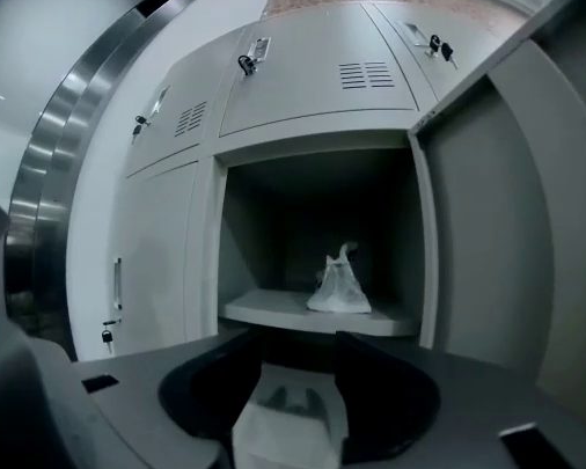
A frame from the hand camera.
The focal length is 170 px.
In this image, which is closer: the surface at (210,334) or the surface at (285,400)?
the surface at (210,334)
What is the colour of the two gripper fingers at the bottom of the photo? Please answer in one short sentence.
The gripper fingers are black.
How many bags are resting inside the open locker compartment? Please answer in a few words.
One bag.
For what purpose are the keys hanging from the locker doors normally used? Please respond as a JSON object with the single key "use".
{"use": "locking and unlocking the locker doors"}
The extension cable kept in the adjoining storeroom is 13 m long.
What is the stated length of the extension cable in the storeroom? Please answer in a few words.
13 m.
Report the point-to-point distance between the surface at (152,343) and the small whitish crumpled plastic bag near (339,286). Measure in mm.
321 mm
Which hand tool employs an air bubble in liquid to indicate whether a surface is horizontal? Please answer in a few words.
A spirit level.
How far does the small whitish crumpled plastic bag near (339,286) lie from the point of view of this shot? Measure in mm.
236 mm
